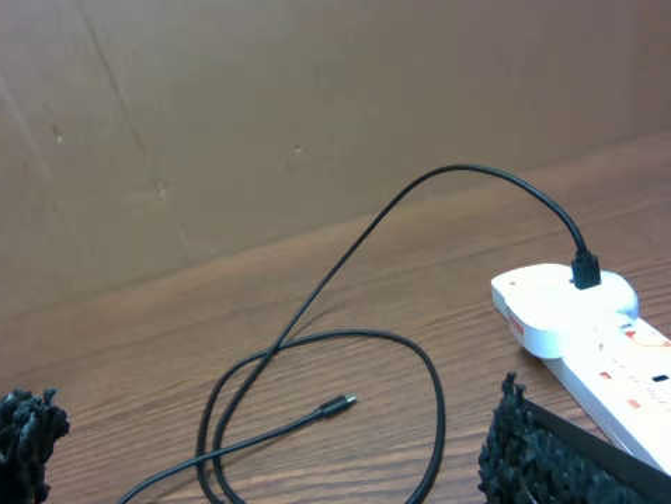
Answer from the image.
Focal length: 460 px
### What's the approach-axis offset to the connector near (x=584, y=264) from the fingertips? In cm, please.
17.7

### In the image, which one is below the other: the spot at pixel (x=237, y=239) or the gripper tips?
The gripper tips

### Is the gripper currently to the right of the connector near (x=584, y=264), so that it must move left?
No

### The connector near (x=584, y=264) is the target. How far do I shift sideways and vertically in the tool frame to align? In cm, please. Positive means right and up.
(18.9, -5.2)

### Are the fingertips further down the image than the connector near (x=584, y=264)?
Yes

